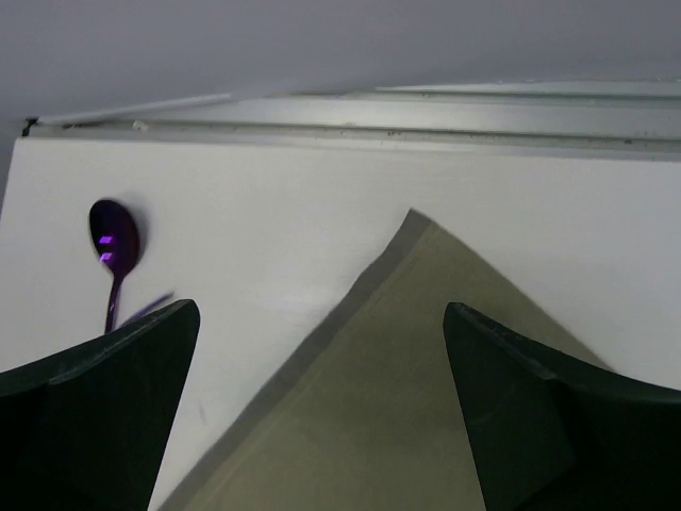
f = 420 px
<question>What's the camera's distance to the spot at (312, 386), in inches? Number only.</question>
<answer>10.2</answer>
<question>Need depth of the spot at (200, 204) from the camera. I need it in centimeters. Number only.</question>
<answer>29.1</answer>
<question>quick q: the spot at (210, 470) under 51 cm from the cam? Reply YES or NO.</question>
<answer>YES.</answer>
